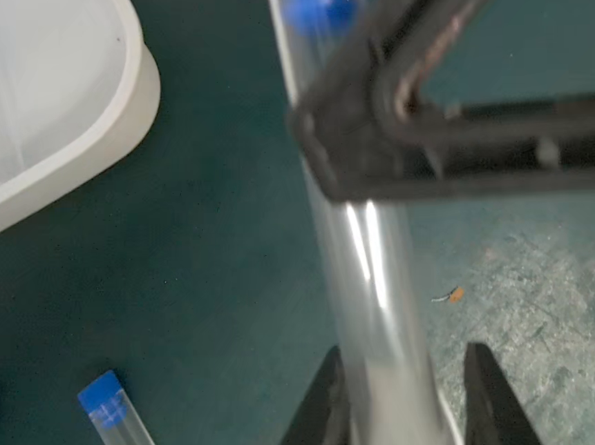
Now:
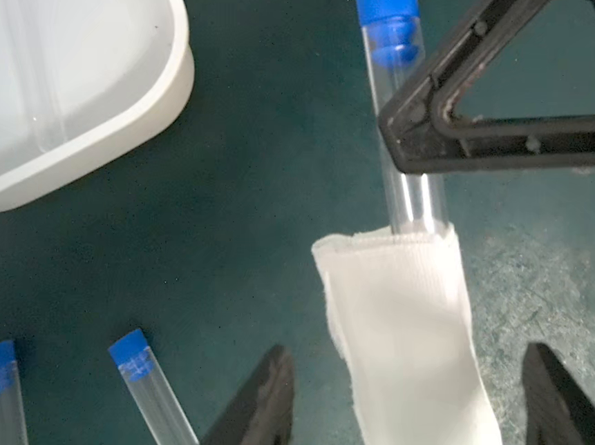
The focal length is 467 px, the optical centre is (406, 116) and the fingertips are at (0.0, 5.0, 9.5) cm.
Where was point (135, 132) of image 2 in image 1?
[93, 159]
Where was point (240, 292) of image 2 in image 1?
[218, 324]
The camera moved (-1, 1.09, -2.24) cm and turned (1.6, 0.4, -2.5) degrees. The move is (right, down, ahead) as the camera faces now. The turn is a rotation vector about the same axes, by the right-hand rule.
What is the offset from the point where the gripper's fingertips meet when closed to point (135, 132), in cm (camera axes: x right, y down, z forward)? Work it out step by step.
Match in image 1: (93, 159)
Lens distortion: small
With the camera's turn undone = (93, 159) rotated by (-1.6, -0.4, 2.5) degrees = (86, 159)
Shift in x = 86 - 135 = -49 px
Pixels from centre = 86 - 406 = -320 px
Depth = (focal length × move right - pixels from centre × move ahead) / shift = (467 × (-1) - (-320) × (-2.24)) / (-49) = (-467 - 716.8) / (-49) = -1183.8 / (-49) = 24.2 cm
Right of the camera = (x - centre x) × depth / focal length = (135 - 406) × 24.2 / 467 = -14.0 cm
Down from the camera = (y - centre y) × depth / focal length = (132 - 116) × 24.2 / 467 = 0.8 cm
From the fingertips = (right, down, depth) - fingertips = (-14.0, 0.8, 24.2) - (0.0, 5.0, 9.5) = (-14.0, -4.2, 14.7) cm
Between the fingers? no
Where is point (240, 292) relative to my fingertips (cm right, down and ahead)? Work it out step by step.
Match in image 1: (218, 324)
Lens distortion: small
With the camera's turn undone = (218, 324) rotated by (-1.6, -0.4, 2.5) degrees = (202, 332)
Shift in y = 332 - 292 = 40 px
Pixels from centre = 332 - 116 = 216 px
Depth = (focal length × move down - pixels from centre × move ahead) / shift = (467 × 1.09 - 216 × (-2.24)) / 40 = (509.03 - (-483.84)) / 40 = 992.87 / 40 = 24.8 cm
Right of the camera ≈ -8.9 cm
Down from the camera ≈ 8.8 cm
From the fingertips = (right, down, depth) - fingertips = (-8.9, 8.8, 24.8) - (0.0, 5.0, 9.5) = (-8.9, 3.8, 15.3) cm
Between the fingers? no
